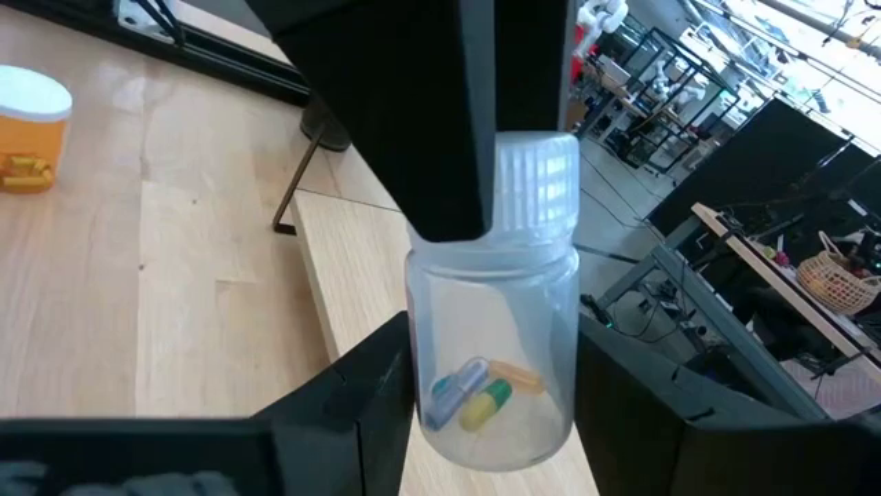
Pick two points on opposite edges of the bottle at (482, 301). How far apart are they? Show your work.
True size ≈ 3.2 cm
Edges: (408, 301), (577, 301)
Apparent size = 577 − 408 = 169 px
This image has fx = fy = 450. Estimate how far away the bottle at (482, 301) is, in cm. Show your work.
Depth = focal length × true size / apparent size = 450 × 3.2 / 169 = 8.5 cm
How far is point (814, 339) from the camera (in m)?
2.200
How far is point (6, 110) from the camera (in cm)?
24.7
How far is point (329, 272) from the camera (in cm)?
32.7
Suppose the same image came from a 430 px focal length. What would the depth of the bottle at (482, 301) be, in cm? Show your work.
Depth = focal length × true size / apparent size = 430 × 3.2 / 169 = 8.1 cm
